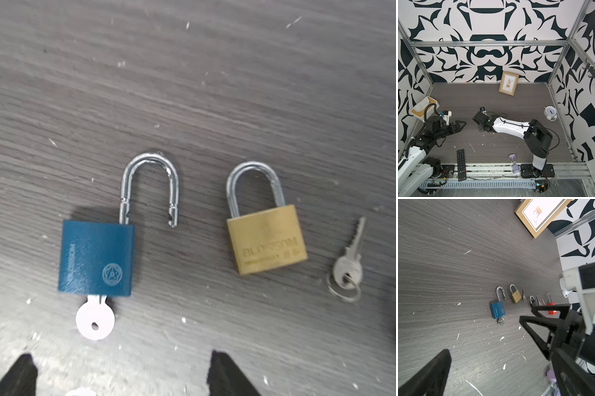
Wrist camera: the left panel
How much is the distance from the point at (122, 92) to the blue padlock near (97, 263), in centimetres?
Roughly 8.9 cm in a straight line.
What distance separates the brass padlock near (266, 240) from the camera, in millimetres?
That's 172 mm.
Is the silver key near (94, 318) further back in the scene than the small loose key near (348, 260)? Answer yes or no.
no
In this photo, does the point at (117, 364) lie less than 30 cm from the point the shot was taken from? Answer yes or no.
yes
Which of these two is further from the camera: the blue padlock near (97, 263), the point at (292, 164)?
The point at (292, 164) is further.
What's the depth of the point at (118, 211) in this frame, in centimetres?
I'd estimate 16.9 cm.
